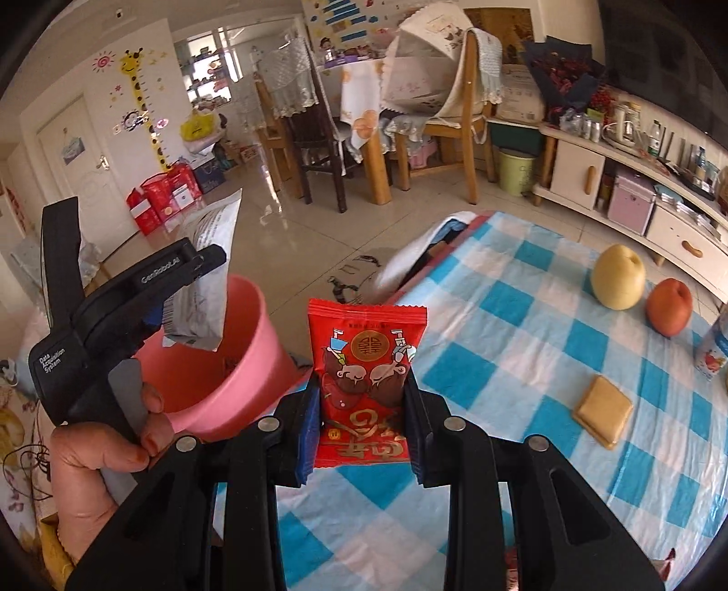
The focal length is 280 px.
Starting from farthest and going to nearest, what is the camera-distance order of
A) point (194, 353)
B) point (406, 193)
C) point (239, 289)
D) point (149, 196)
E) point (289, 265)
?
point (149, 196) > point (406, 193) > point (289, 265) > point (194, 353) > point (239, 289)

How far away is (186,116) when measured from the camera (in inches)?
82.24

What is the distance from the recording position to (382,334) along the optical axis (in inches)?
3.86

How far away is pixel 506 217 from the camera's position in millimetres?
419

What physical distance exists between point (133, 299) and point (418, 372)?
9.39 inches

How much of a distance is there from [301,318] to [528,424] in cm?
86.5

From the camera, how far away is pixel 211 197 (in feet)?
7.617

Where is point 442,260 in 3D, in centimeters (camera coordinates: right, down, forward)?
(10.0, -5.4, 35.6)

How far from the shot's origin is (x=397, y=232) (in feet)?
4.066

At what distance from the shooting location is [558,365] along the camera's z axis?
0.231 meters

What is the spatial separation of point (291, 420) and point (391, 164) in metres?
1.655

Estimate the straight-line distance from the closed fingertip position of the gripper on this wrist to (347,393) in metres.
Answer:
0.031

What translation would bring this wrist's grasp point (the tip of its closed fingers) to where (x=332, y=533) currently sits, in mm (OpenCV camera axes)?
(-28, 150, 36)

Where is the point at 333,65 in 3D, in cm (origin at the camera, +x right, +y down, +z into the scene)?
(-15.1, -108.8, 94.4)

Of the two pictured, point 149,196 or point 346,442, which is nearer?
point 346,442

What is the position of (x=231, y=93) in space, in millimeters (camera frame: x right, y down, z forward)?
(-887, -1370, 1307)

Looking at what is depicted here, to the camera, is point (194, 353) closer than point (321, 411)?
No

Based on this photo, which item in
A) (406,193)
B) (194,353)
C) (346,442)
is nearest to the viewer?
(346,442)

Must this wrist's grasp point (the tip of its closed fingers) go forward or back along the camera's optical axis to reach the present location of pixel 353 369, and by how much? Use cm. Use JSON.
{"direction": "back", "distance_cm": 3.0}

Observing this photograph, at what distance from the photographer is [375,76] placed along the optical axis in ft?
3.077

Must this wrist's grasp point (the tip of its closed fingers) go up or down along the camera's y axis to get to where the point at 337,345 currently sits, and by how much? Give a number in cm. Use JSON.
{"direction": "up", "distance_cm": 2.1}

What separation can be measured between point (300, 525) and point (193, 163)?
125.86 inches

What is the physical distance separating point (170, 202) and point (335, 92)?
7.124 ft

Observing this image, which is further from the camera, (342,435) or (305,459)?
(342,435)

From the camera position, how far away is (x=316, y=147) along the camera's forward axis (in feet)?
4.046

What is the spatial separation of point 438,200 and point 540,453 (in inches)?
58.40

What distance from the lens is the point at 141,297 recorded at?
0.108 m
